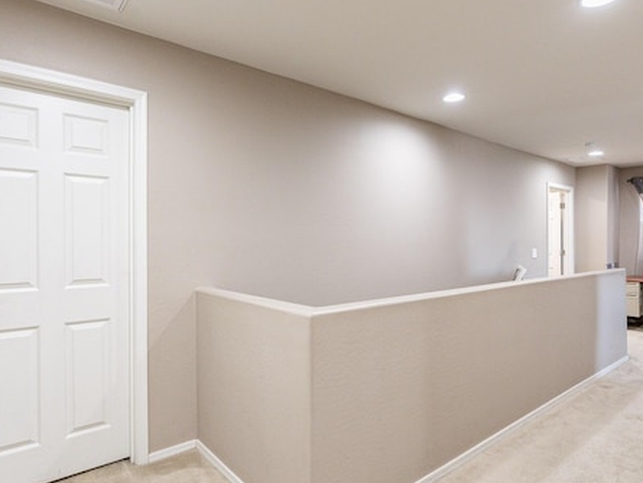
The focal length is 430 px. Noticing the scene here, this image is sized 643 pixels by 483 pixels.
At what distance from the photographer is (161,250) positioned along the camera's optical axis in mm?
2456

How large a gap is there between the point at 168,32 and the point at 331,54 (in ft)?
3.16

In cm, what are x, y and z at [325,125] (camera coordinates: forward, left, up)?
(329, -3, 89)

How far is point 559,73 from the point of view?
294cm

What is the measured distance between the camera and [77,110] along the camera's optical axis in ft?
7.45

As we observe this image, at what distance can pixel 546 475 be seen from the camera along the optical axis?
7.27 feet

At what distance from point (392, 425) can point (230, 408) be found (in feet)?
2.73

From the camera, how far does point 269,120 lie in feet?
9.69

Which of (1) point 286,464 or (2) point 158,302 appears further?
(2) point 158,302

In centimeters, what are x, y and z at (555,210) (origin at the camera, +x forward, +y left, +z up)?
(654, -361, 48)

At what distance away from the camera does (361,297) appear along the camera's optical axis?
3.52 metres

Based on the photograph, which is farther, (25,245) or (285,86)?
(285,86)

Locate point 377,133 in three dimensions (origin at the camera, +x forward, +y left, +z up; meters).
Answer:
(3.68, -0.49, 0.93)

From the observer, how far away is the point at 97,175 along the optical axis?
233 centimetres

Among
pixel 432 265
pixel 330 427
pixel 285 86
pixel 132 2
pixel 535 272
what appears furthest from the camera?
pixel 535 272

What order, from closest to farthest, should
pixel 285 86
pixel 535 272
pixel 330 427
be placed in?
pixel 330 427, pixel 285 86, pixel 535 272

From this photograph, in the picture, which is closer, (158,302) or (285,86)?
(158,302)

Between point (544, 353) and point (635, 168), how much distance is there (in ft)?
16.7

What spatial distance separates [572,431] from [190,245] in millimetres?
2694

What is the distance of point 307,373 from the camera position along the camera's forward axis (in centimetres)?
165

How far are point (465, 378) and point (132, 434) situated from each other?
74.5 inches

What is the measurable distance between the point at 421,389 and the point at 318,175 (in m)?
1.74

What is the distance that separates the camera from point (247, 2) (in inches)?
83.6
